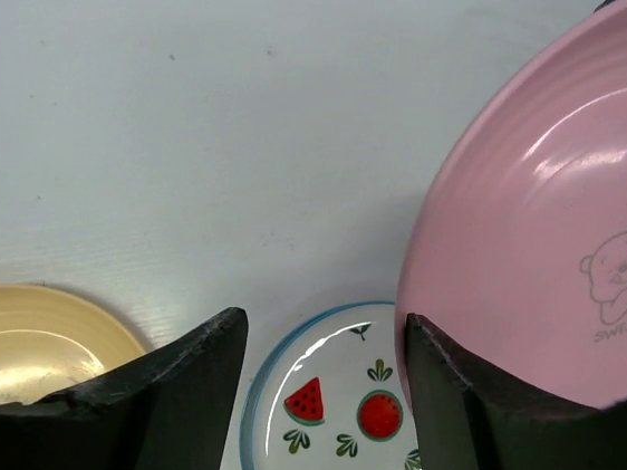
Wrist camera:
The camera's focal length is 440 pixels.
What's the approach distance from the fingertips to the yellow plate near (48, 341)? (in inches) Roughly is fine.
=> Something like 3 inches.
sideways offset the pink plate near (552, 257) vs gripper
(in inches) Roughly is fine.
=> It comes to 3 inches right.
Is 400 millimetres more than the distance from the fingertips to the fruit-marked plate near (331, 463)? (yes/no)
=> Yes.
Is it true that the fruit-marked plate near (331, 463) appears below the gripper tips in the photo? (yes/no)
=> Yes.
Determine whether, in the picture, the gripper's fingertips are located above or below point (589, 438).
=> The gripper's fingertips appear above point (589, 438) in the picture.
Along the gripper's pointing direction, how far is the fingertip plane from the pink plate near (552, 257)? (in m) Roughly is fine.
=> Something like 0.03 metres.
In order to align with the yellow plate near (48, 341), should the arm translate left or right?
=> Hmm, left.
